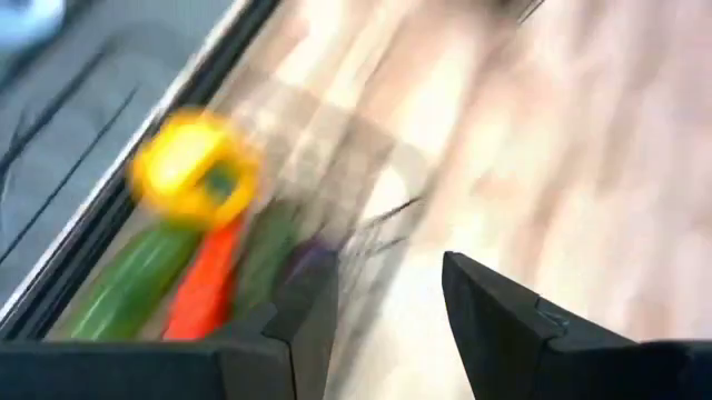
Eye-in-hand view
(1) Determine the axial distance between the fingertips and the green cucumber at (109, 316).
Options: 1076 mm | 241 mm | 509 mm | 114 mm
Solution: 114 mm
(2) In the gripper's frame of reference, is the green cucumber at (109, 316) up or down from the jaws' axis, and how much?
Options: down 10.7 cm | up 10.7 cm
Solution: down 10.7 cm
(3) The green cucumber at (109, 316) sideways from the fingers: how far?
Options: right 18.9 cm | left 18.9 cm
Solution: left 18.9 cm
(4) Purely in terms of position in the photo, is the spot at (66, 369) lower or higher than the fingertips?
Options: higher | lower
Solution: lower
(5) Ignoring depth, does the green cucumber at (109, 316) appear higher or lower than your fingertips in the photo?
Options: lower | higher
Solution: lower
